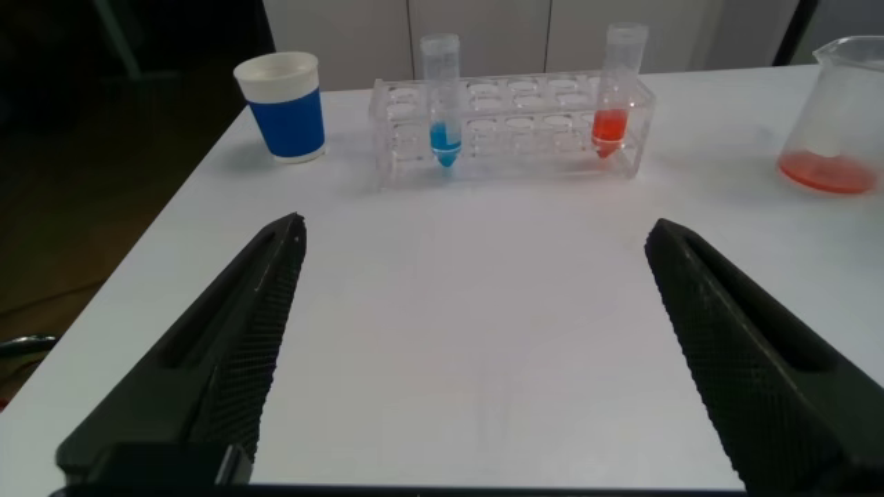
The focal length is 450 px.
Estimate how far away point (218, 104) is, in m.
2.50
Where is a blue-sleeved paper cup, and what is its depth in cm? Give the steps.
Location: (296, 131)
Edges: (274, 54), (284, 161)
Apparent size = sqrt((284 - 274)**2 + (161 - 54)**2) = 107 px
True size ~ 10.6 cm
Depth = focal length * true size / apparent size = 450 * 10.6 / 107 = 44.6 cm
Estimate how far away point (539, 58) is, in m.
1.32
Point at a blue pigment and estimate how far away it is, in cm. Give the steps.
Location: (446, 151)
Edges: (430, 131), (455, 156)
Apparent size = sqrt((455 - 430)**2 + (156 - 131)**2) = 35 px
True size ~ 3.1 cm
Depth = focal length * true size / apparent size = 450 * 3.1 / 35 = 39.9 cm
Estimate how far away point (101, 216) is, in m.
1.77
